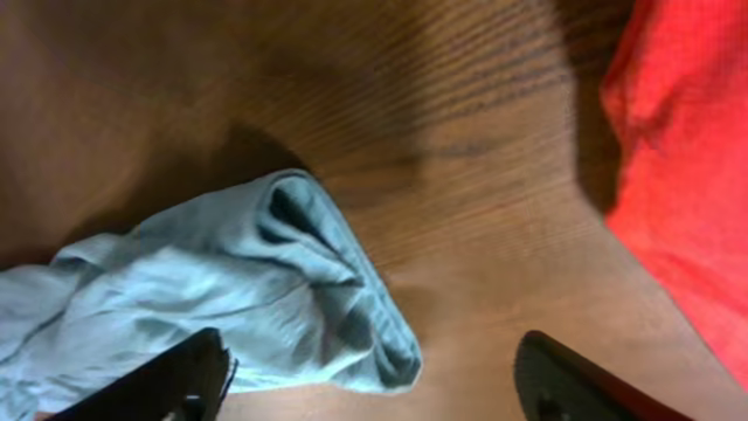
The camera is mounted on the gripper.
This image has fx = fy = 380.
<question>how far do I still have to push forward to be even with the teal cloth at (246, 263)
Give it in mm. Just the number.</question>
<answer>53</answer>
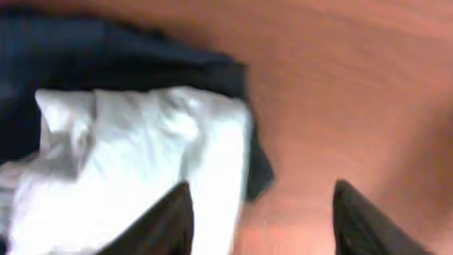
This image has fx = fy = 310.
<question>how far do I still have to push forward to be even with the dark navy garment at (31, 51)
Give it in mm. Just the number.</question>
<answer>191</answer>
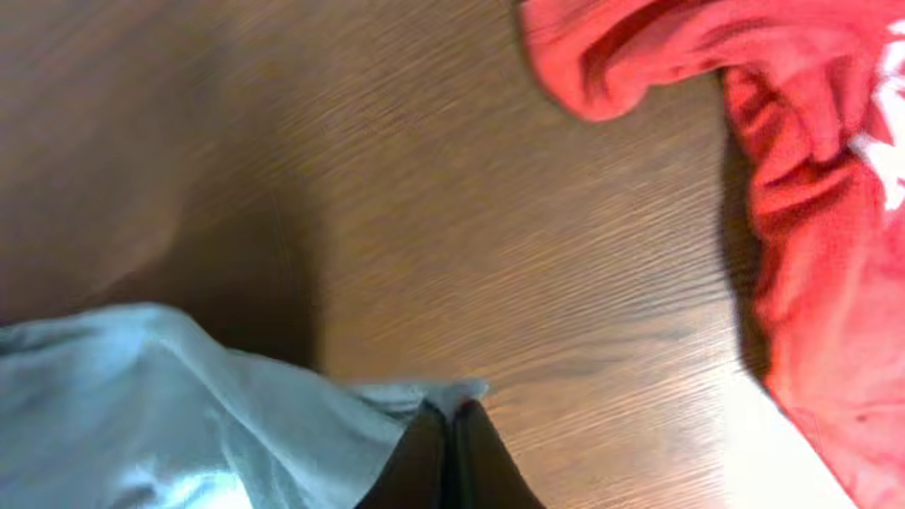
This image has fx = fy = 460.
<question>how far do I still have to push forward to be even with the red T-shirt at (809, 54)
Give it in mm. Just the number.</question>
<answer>141</answer>
